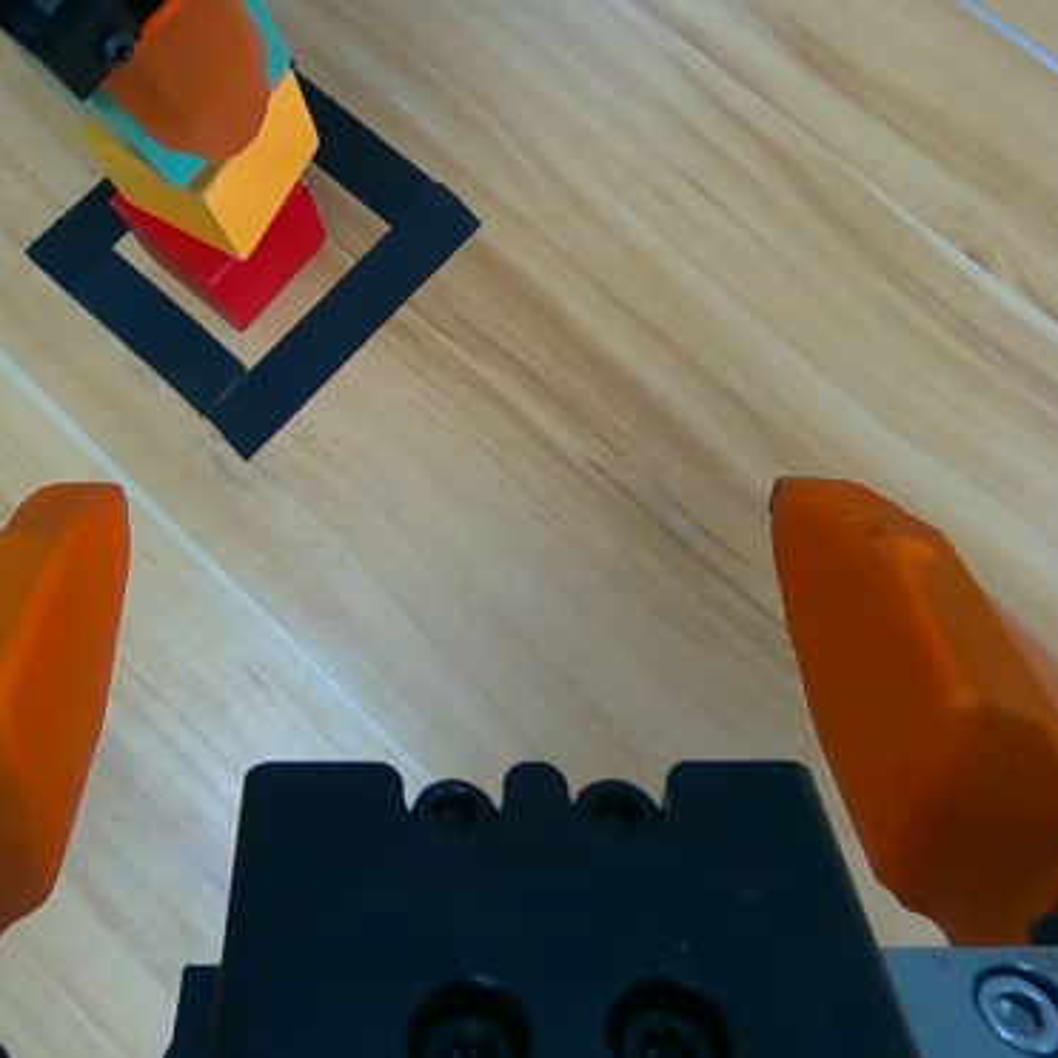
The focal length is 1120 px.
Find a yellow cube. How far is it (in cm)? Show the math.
Location: (232, 203)
Edges: (128, 200), (316, 152)
Apparent size = sqrt((316 - 128)**2 + (200 - 152)**2) = 194 px
Real size ~ 5.2 cm
Distance from the camera = focal length * real size / apparent size = 1120 * 5.2 / 194 = 30.0 cm
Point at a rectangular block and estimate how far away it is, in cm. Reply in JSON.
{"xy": [240, 289], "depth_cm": 32.5}
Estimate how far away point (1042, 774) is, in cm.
9.8
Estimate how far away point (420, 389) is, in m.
0.334
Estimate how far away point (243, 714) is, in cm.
31.8
